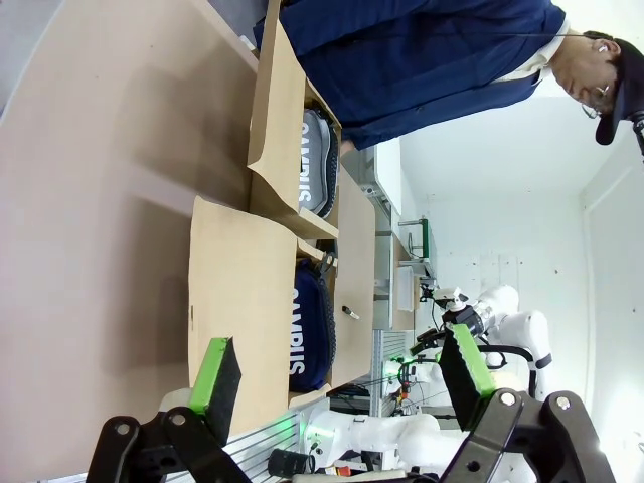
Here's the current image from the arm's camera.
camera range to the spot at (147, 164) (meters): 0.37
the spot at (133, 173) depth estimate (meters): 0.35
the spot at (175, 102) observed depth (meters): 0.40
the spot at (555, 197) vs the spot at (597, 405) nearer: spot at (597, 405)
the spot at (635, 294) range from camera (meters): 2.36
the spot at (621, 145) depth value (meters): 2.58
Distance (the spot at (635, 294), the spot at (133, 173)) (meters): 3.64
